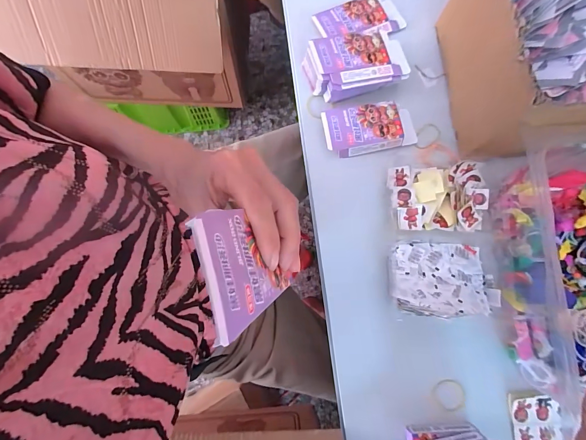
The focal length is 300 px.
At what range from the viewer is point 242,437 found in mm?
413

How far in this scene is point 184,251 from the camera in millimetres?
336

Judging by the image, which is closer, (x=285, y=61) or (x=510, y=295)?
(x=510, y=295)

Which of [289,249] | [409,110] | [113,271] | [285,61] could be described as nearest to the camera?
[289,249]

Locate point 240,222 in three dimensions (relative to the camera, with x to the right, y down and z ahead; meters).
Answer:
(-0.033, 0.002, 0.188)

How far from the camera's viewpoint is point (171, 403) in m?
0.239

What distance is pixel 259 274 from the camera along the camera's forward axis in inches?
7.70

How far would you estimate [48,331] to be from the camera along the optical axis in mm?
206

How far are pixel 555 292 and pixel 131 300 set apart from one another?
18.75 inches

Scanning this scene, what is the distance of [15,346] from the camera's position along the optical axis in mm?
185

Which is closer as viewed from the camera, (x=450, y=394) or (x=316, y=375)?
(x=450, y=394)

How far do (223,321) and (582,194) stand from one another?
52.9 cm

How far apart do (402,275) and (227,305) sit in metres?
0.347

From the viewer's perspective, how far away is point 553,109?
13.84 inches

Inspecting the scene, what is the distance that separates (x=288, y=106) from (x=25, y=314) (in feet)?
3.962

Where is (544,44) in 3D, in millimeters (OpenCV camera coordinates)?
(350, -244, 423)

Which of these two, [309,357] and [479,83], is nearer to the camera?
[479,83]

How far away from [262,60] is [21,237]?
4.231ft

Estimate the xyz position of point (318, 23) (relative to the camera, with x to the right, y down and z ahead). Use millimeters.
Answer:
(46, -345, 535)

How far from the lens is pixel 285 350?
1.652 ft

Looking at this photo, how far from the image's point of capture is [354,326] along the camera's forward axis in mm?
516

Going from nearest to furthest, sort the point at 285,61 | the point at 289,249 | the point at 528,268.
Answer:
the point at 289,249 → the point at 528,268 → the point at 285,61

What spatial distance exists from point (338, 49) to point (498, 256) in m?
0.398
